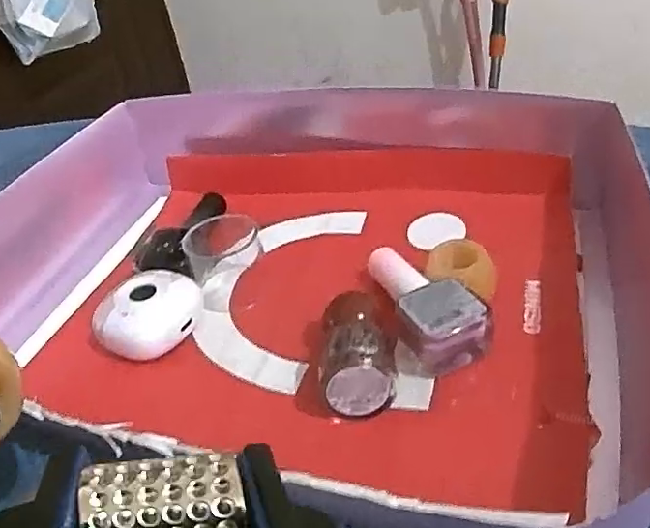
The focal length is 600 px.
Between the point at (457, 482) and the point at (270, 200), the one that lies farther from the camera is the point at (270, 200).
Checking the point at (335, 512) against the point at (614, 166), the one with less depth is the point at (335, 512).
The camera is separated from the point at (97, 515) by 9.2 cm.
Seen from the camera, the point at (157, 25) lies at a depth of 140.2 cm.
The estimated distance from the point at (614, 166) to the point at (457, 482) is 18.1 cm.
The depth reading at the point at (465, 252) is 27.9 cm.
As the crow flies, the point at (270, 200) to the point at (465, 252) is 13.9 cm.
